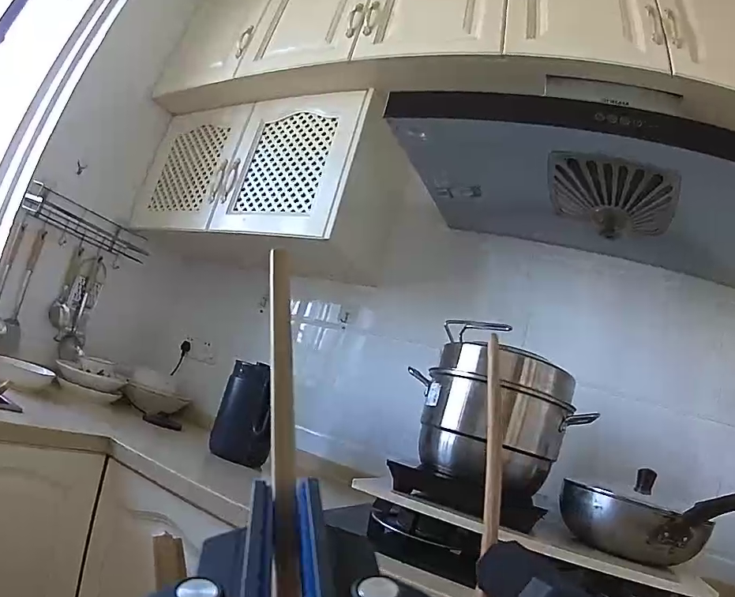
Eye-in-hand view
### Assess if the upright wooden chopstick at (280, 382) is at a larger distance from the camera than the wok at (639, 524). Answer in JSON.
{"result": false}

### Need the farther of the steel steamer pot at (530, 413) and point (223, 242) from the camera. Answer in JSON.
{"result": "point (223, 242)"}

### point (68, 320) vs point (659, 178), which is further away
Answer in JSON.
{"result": "point (68, 320)"}

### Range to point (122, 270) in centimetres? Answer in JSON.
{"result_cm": 142.4}

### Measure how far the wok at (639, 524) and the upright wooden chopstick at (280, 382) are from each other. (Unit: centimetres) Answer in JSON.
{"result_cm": 71.3}

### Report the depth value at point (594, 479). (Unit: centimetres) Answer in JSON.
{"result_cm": 99.9}

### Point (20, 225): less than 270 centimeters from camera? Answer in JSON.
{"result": true}

